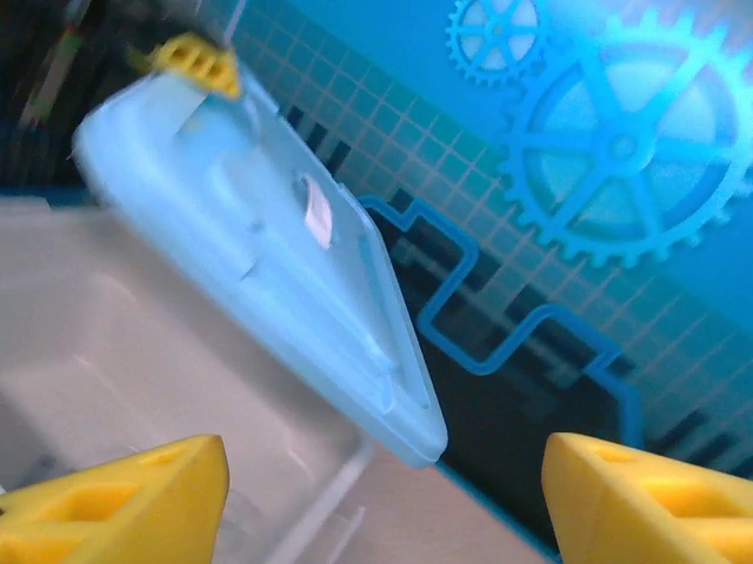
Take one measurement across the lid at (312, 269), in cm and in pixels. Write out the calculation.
Actual size: about 22.9 cm
Edge pixels: (127, 89), (431, 385)
Size in pixels = sqrt((431 - 127)^2 + (385 - 89)^2) = 424 px
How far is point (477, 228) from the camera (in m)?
0.614
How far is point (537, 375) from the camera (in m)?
0.634
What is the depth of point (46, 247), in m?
0.383
